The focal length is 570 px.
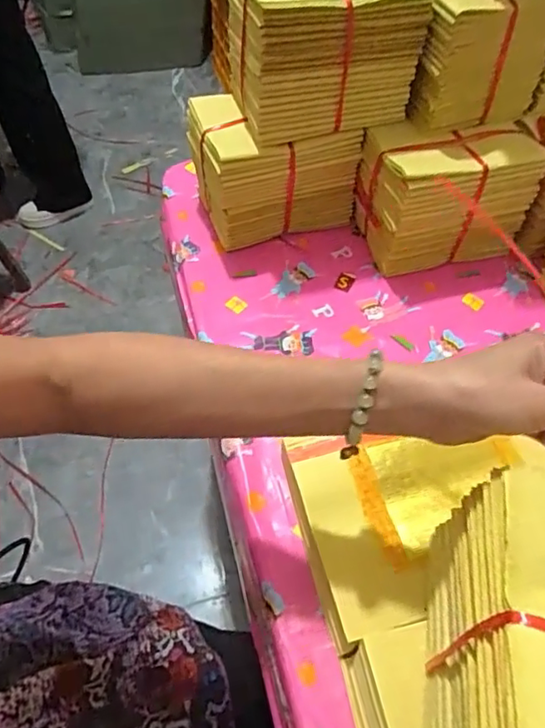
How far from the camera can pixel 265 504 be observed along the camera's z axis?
493 mm

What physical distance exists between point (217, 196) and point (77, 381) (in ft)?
1.069

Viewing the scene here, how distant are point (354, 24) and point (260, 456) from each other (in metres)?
0.389

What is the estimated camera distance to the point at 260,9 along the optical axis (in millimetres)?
462

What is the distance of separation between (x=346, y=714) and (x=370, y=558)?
9.8 cm

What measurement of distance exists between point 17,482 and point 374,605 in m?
1.081

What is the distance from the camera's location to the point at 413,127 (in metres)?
0.570

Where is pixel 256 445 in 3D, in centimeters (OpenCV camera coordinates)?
(-1.5, 7.1, 51.9)

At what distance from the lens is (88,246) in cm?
168.2

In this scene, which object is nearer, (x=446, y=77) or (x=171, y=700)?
(x=446, y=77)

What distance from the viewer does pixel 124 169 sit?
1.864 meters

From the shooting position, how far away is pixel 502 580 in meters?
0.303

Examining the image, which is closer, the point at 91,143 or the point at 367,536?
the point at 367,536

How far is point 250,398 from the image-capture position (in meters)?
0.344

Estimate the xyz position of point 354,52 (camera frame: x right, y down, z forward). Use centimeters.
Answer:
(7.5, -28.6, 49.4)

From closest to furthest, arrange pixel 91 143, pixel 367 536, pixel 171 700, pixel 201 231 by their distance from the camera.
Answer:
1. pixel 367 536
2. pixel 171 700
3. pixel 201 231
4. pixel 91 143

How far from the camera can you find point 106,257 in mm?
1656

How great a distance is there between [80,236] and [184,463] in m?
0.847

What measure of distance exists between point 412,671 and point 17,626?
0.307 meters

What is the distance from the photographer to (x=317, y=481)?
0.464 meters

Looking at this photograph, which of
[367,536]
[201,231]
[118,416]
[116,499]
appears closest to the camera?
[118,416]

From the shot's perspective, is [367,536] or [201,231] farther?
[201,231]

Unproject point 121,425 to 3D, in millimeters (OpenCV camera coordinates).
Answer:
(-96, 38, 365)
